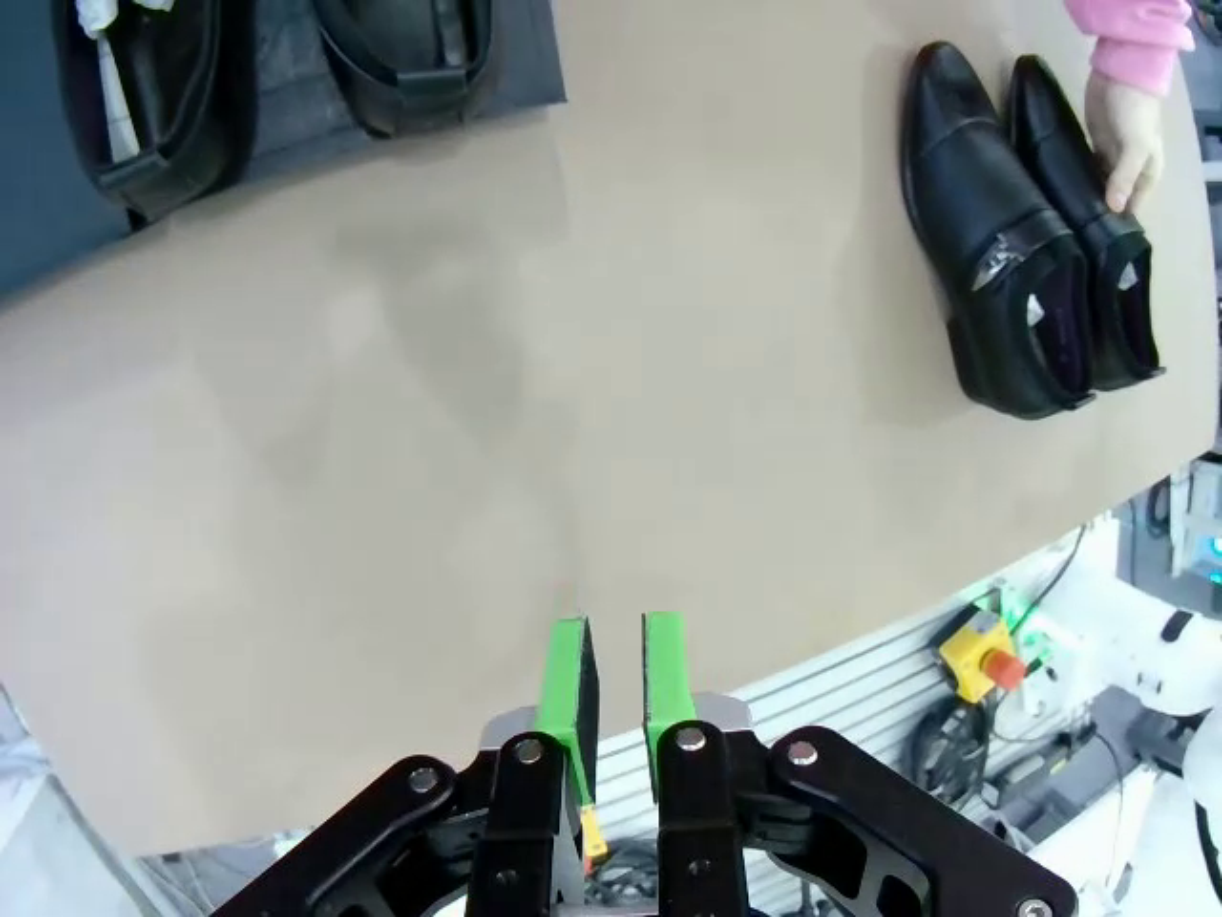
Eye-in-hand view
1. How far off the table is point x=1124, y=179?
Its height is 9.2 cm.
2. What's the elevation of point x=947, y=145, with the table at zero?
Its height is 3.7 cm.
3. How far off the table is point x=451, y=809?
Its height is 30.8 cm.
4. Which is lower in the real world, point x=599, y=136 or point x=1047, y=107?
It's point x=599, y=136.
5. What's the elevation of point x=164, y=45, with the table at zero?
Its height is 11.7 cm.
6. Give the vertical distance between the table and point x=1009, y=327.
It's 7.1 cm up.
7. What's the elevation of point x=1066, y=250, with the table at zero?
It's 9.4 cm up.
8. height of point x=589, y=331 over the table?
It's 0.0 cm up.
